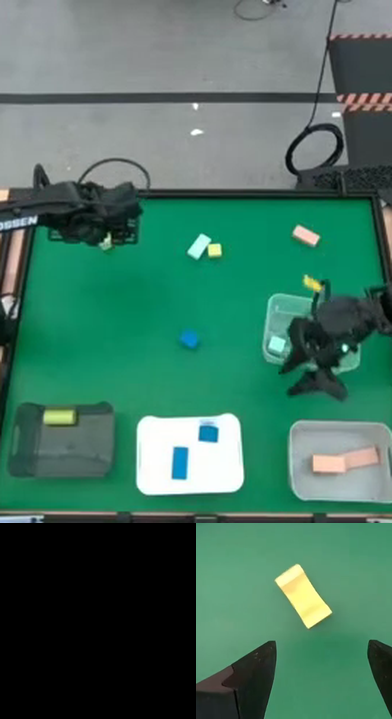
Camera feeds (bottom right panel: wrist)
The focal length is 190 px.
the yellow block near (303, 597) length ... 6 centimeters
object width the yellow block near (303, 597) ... 3 centimeters
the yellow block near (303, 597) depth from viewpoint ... 20 centimeters
